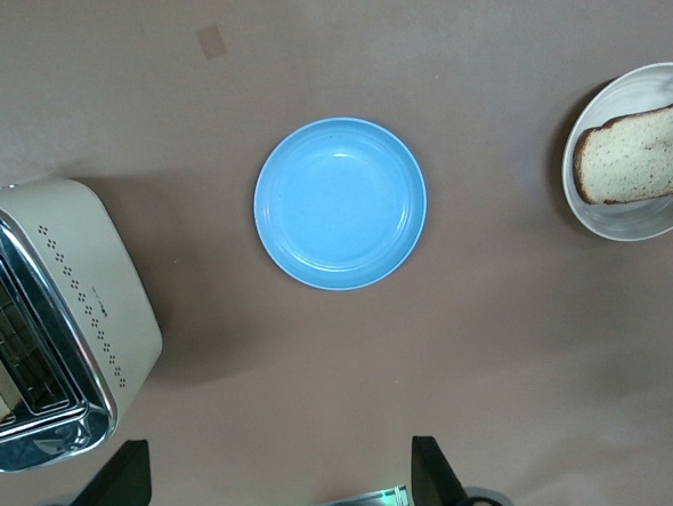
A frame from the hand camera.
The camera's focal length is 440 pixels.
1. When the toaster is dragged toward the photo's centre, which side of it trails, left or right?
left
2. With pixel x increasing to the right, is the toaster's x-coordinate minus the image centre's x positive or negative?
negative
